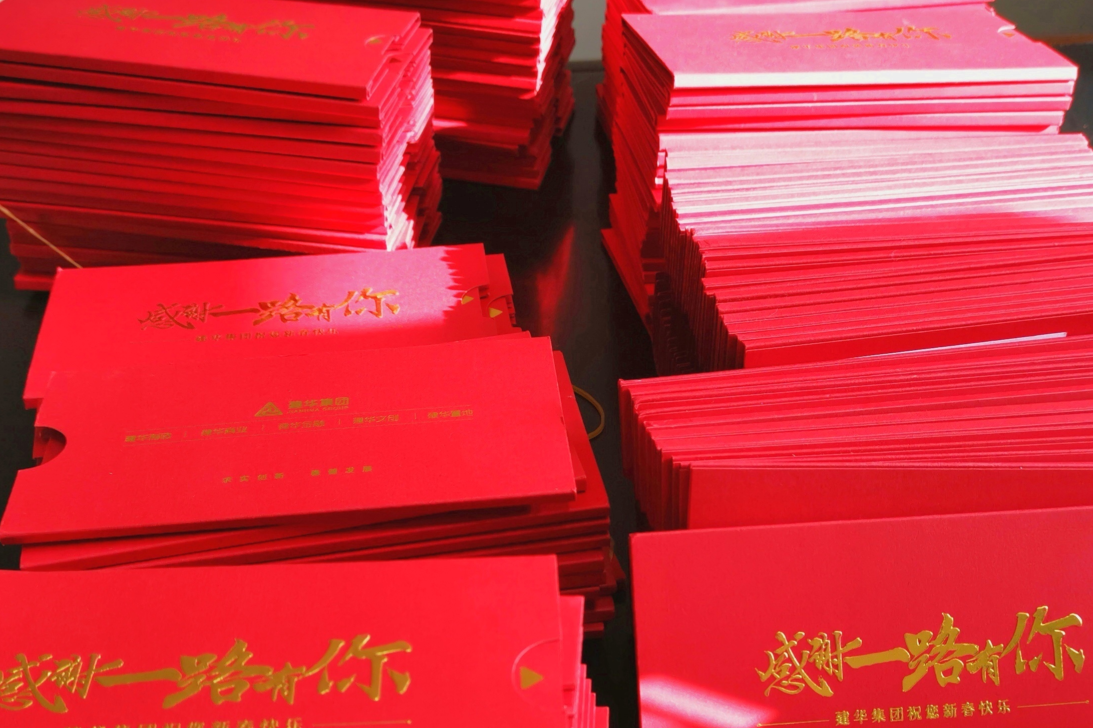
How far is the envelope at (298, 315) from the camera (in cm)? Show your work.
Opposite edges: (35, 343), (508, 271)
Real span ≈ 19.0 cm
Span in pixels = √((508 - 35)² + (343 - 271)²) = 478 px
Focal length ≈ 1420 px
Distance = focal length · real span / span in pixels = 1420 · 19.0 / 478 = 56.4 cm
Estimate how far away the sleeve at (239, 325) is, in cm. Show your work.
Opposite edges: (36, 341), (506, 264)
Real span ≈ 18.9 cm
Span in pixels = √((506 - 36)² + (341 - 264)²) = 476 px
Distance = focal length · real span / span in pixels = 1420 · 18.9 / 476 = 56.4 cm
